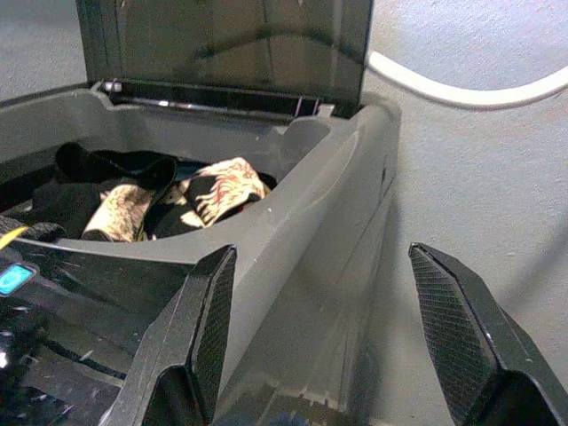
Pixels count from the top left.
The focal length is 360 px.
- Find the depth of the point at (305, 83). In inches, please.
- 16.5 inches or so.
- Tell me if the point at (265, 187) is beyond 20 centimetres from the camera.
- yep
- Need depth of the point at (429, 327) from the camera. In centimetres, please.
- I'd estimate 9.9 centimetres.
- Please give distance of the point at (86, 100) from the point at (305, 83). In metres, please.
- Roughly 0.330 metres.
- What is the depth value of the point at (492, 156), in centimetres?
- Close to 50.0 centimetres.
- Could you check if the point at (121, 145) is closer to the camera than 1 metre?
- yep
